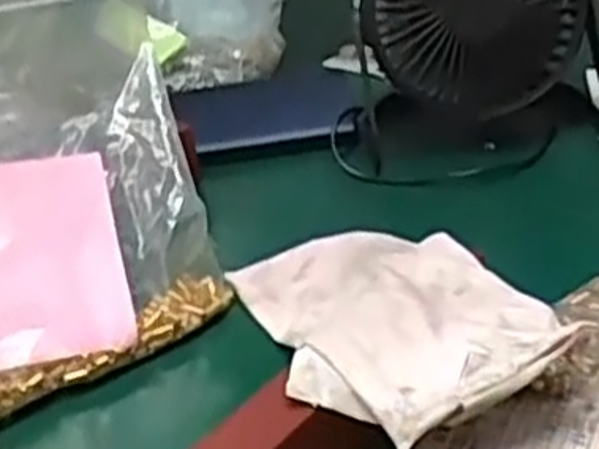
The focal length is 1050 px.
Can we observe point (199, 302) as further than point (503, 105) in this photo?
No

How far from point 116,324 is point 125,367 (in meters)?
0.019

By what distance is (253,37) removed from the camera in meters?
0.727

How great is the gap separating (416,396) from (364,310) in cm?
5.4

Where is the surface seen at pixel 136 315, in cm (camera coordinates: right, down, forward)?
(-7.3, 4.1, 47.3)

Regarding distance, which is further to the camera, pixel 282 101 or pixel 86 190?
pixel 282 101

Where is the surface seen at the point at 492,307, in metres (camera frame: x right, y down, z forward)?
(0.074, 0.032, 0.403)

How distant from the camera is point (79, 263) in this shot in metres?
0.472

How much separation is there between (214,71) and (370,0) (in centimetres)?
15.4

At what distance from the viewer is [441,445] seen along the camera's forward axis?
1.307 feet

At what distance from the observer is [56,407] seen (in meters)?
0.458

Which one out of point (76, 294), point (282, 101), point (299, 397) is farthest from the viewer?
point (282, 101)

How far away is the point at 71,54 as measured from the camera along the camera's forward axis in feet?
2.267

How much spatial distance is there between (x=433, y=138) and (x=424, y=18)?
0.076 meters

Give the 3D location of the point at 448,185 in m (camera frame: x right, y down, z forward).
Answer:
(0.083, -0.022, 0.583)

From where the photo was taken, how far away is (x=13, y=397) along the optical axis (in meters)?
0.442

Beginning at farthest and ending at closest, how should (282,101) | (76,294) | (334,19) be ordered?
(334,19) → (282,101) → (76,294)

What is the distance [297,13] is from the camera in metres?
0.933

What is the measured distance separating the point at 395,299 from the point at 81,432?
0.157 metres

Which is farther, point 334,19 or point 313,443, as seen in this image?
point 334,19

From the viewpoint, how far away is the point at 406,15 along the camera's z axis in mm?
640

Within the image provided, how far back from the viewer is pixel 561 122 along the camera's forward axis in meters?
0.626
